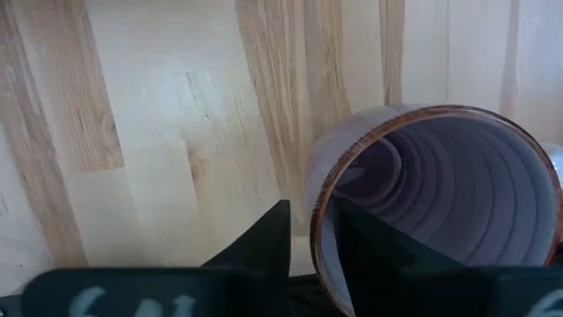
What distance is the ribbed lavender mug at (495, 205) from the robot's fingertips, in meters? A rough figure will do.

0.08

